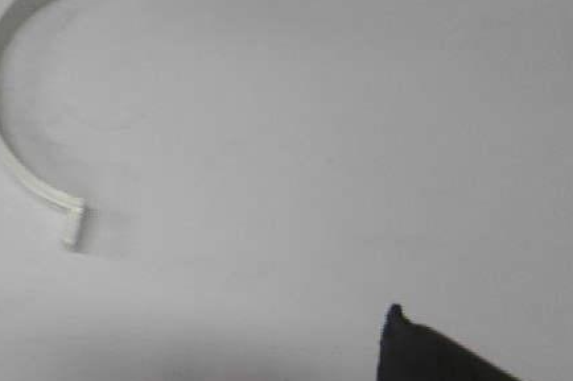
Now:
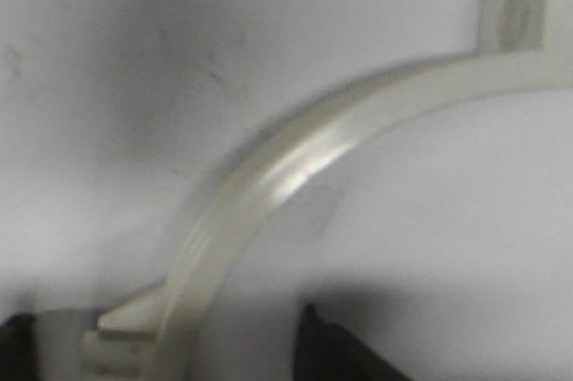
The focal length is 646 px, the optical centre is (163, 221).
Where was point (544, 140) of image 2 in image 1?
[148, 12]
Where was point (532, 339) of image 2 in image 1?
[138, 83]
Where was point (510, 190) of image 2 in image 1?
[134, 27]
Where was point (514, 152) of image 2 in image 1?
[136, 14]
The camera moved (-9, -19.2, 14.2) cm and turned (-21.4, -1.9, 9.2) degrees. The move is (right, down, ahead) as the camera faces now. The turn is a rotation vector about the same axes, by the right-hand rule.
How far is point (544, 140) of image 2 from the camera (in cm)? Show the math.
Match in image 1: (148, 12)
Lens distortion: small
With the camera's turn undone = (148, 12) rotated by (21.4, 1.9, -9.2) degrees = (105, -301)
Parallax in y = -301 - 140 = -441 px
Pixels from centre = -301 - 221 = -522 px
Depth = (focal length * move down - pixels from centre * move ahead) / parallax = (646 * (-19.2) - (-522) * 14.2) / (-441) = (-12403.2 - (-7412.4)) / (-441) = -4990.8 / (-441) = 11.3 cm
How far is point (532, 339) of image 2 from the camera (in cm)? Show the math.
Match in image 1: (138, 83)
Lens distortion: small
With the camera's turn undone = (138, 83) rotated by (21.4, 1.9, -9.2) degrees = (110, -199)
Parallax in y = -199 - 339 = -538 px
Pixels from centre = -199 - 221 = -420 px
Depth = (focal length * move down - pixels from centre * move ahead) / parallax = (646 * (-19.2) - (-420) * 14.2) / (-538) = (-12403.2 - (-5964)) / (-538) = -6439.2 / (-538) = 12.0 cm
